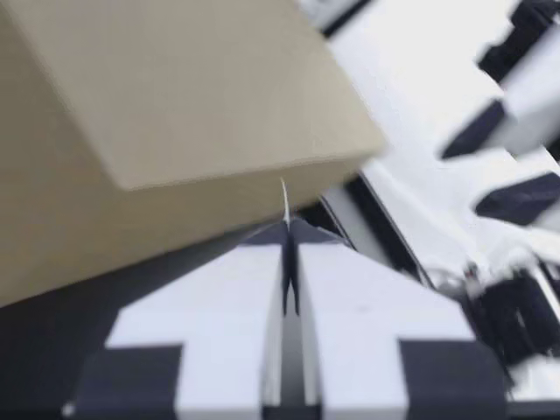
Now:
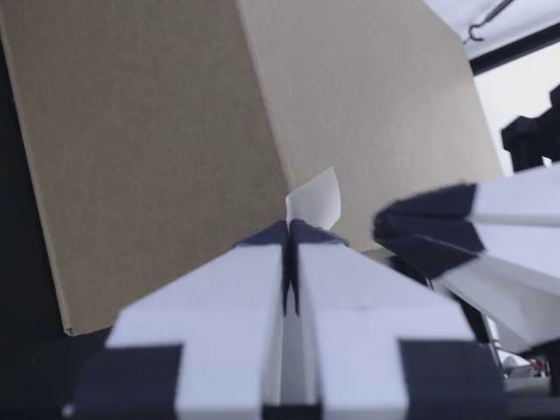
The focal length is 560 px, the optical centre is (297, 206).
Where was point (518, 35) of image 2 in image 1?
out of view
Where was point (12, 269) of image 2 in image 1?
out of view
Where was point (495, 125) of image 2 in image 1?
[368, 74]
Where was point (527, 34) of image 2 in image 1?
out of view
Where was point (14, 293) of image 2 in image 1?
out of view
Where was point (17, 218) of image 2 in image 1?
out of view
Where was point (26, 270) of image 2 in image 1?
out of view
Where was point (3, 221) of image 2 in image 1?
out of view
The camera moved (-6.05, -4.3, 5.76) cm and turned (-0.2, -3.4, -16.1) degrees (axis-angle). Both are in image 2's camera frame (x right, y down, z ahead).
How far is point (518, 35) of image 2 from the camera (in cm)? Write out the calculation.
In image 1: out of view, so can't triangulate
Estimated depth ≈ 64.4 cm
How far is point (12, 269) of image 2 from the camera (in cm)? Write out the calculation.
In image 1: out of view, so can't triangulate
Estimated depth ≈ 21.6 cm
